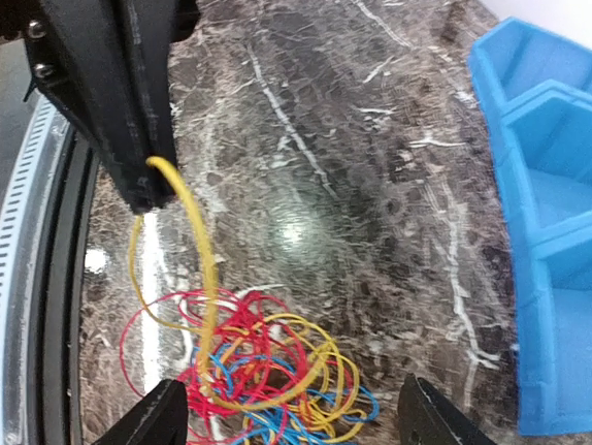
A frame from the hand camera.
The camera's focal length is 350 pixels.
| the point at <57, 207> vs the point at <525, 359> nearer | point at <525, 359> |
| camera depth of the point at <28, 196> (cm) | 31.4 |
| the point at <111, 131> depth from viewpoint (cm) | 7.8 |
